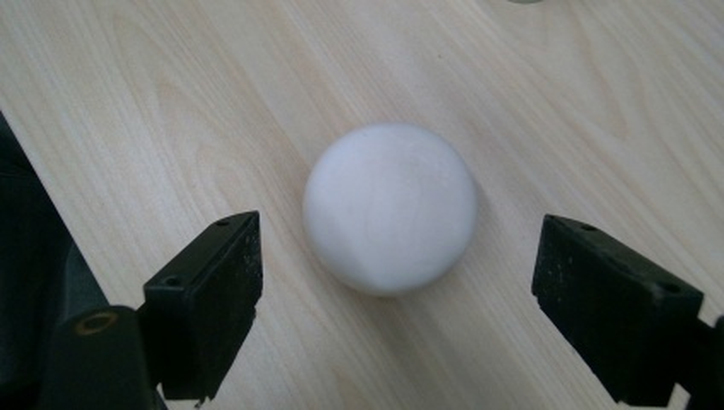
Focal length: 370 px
- measured depth of pixel (449, 236): 13.0 centimeters
- pixel (456, 115) camera depth: 17.5 centimeters
- sensor-to-smooth white matte ball at (390, 207) distance: 13.1 centimeters
- distance camera to pixel (313, 161): 17.2 centimeters
- closest to lens, pixel (204, 325) or pixel (579, 361): Pixel (204, 325)
- pixel (477, 306) range from camera: 16.4 centimeters
